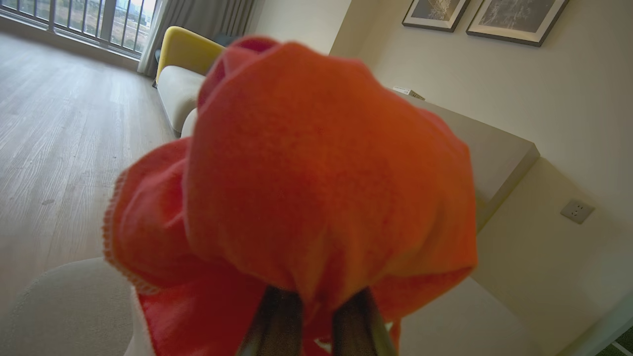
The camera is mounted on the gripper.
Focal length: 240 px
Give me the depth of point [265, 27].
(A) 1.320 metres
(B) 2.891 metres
B
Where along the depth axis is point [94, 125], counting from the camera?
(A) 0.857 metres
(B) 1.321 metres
B
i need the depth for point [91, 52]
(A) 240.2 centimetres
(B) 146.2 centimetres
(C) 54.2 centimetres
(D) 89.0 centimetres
A
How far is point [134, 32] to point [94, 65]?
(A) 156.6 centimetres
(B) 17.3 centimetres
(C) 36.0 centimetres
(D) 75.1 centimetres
D
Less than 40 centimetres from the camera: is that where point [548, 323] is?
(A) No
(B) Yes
A
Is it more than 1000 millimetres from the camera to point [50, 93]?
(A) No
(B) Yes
B
